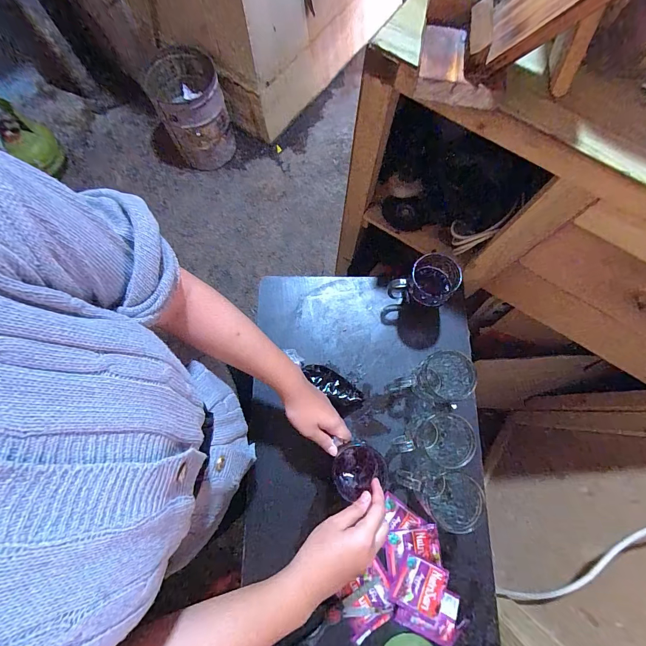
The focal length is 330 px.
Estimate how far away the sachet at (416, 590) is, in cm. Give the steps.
Edge pixels: (391, 584), (440, 604)
Actual size ≈ 8.0 cm
Size in the image = sqrt((440 - 391)^2 + (604 - 584)^2) = 53 px
Depth = focal length * actual size / size in the image = 330 * 8.0 / 53 = 49.8 cm
